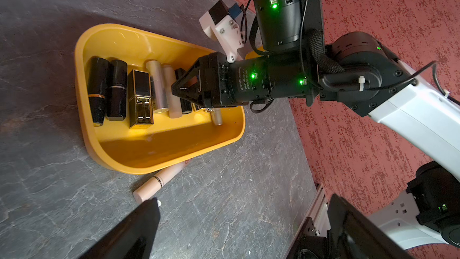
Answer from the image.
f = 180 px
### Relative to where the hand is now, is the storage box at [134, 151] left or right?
left

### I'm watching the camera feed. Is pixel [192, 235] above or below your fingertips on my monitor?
below

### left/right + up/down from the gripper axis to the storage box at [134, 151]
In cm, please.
14.7 to the left, 7.3 down

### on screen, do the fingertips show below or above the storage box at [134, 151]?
below

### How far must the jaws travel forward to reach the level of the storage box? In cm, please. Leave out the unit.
12.8

